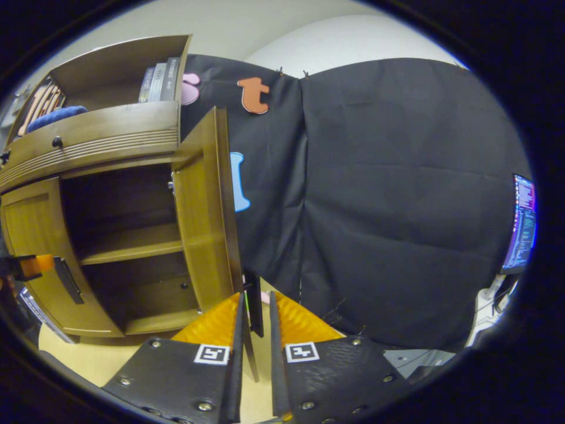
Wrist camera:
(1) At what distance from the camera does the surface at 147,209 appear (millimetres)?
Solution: 539 millimetres or so.
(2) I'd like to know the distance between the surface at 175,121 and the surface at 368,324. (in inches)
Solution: The distance is about 50.3 inches.
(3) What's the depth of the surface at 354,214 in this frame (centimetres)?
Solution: 83.7 centimetres, roughly.
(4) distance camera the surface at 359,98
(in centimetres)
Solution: Approximately 67.8 centimetres.
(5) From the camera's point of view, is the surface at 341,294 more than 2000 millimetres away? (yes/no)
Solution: no
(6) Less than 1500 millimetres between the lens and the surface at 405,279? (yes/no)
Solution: yes
